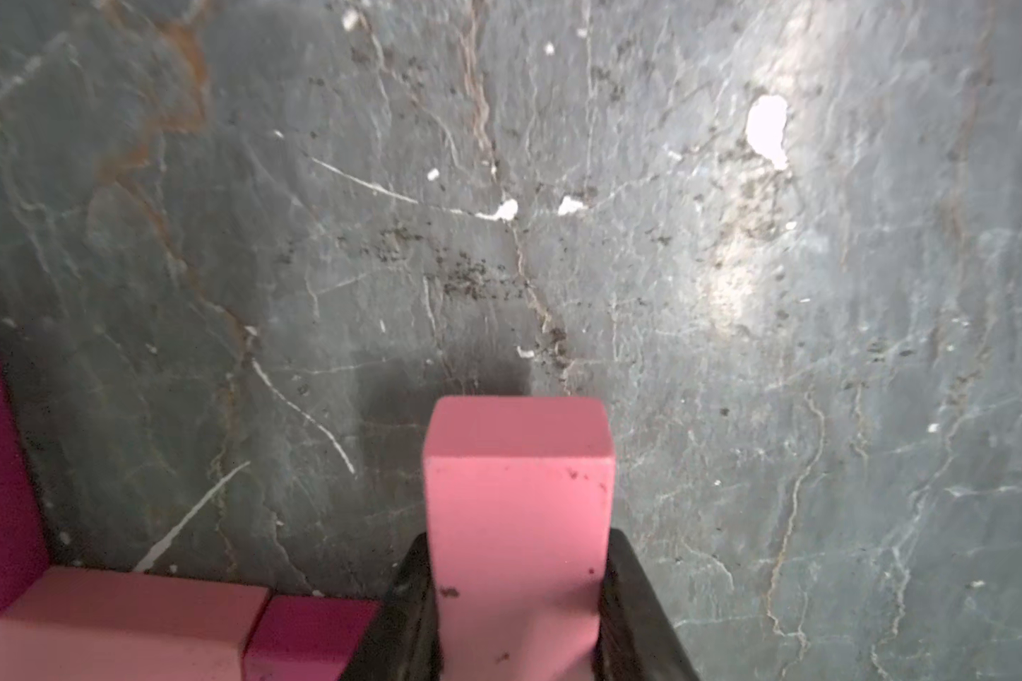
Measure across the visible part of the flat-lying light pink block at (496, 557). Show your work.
Actual size ≈ 2.7 cm
Edges: (431, 557), (605, 557)
Apparent size = 605 - 431 = 174 px
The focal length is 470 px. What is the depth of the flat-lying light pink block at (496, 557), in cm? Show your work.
Depth = focal length · actual size / apparent size = 470 · 2.7 / 174 = 7.3 cm
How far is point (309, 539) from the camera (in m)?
0.11
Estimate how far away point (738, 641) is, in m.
0.13
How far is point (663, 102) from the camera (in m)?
0.09
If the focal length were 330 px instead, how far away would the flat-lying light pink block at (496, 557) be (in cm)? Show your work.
Depth = focal length · actual size / apparent size = 330 · 2.7 / 174 = 5.1 cm
